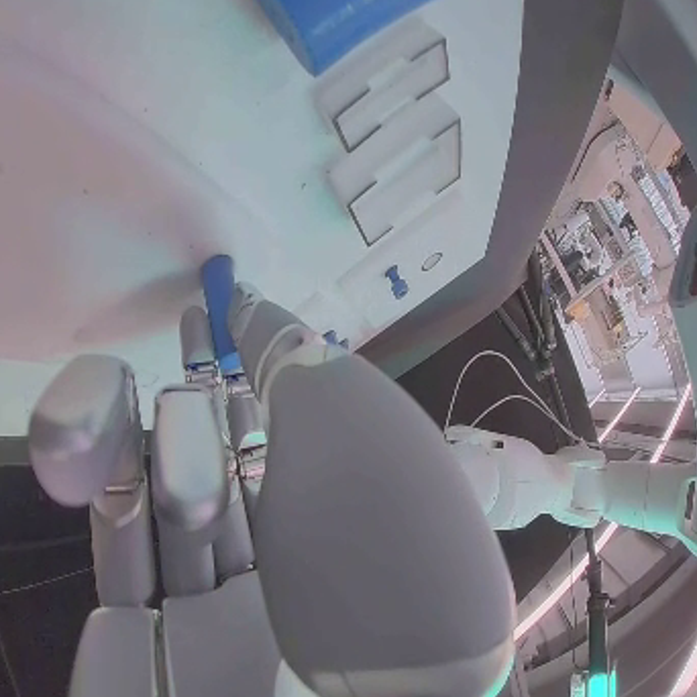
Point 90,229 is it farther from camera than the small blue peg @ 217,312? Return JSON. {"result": false}
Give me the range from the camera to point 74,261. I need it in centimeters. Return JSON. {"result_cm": 7.6}
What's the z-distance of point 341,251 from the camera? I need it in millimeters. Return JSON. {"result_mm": 184}
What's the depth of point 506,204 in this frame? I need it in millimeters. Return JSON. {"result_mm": 252}
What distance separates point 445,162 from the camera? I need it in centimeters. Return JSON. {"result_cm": 13.6}
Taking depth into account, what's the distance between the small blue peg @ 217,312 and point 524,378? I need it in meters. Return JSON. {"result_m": 0.798}
